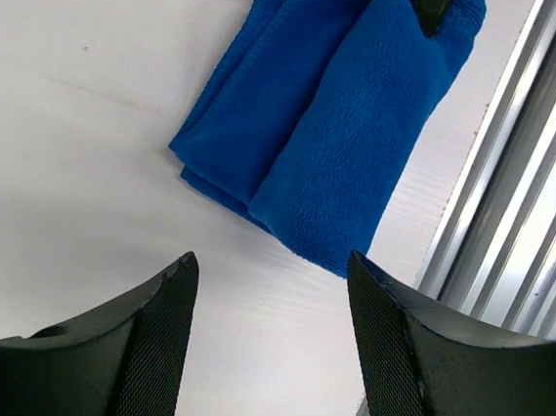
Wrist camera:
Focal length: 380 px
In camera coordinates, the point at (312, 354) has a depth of 26.5 cm.
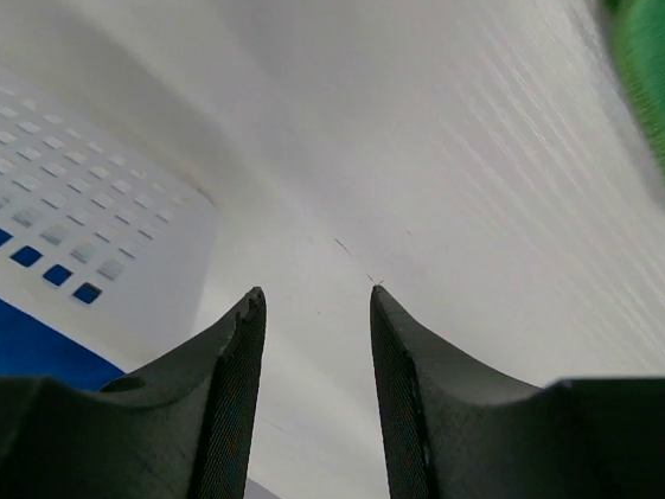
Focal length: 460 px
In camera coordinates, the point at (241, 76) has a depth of 17.7 cm.
